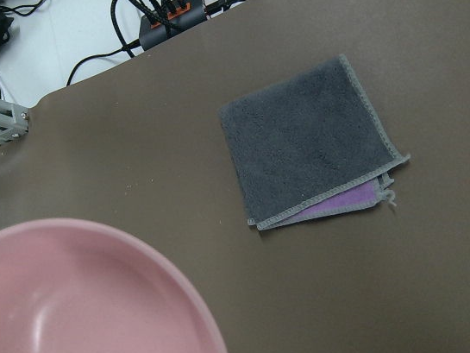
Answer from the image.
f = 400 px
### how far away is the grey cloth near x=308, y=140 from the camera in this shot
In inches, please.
Somewhere near 13.6 in.

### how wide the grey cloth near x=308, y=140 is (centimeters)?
Maybe 12.5 cm.

